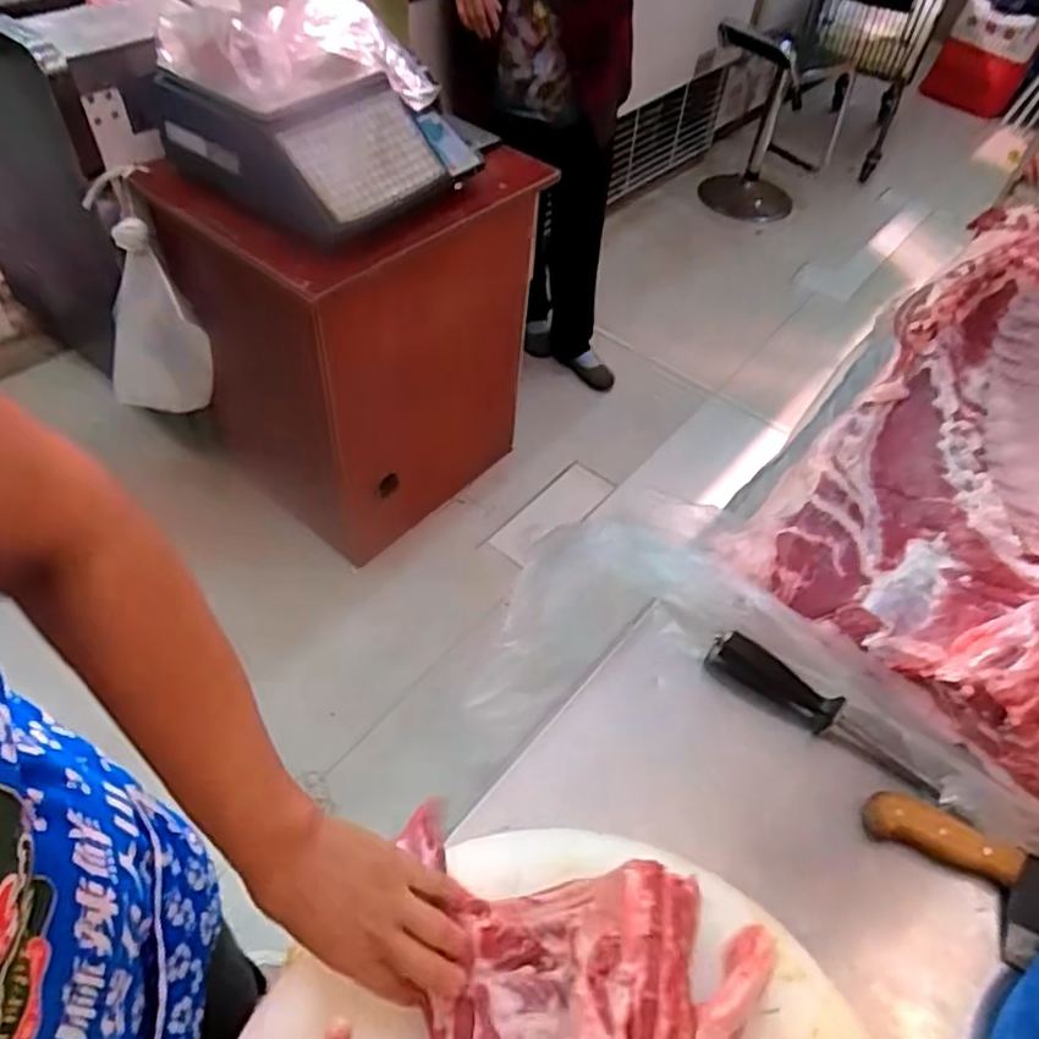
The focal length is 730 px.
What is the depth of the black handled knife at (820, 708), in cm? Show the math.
Edge pixels: (712, 643), (939, 787)
Actual size parallel to the image plane ≈ 26.1 cm
Size in the image = √((939 − 712)² + (787 − 643)²) = 269 px
Distance from the camera = focal length × actual size / size in the image = 730 × 26.1 / 269 = 70.8 cm
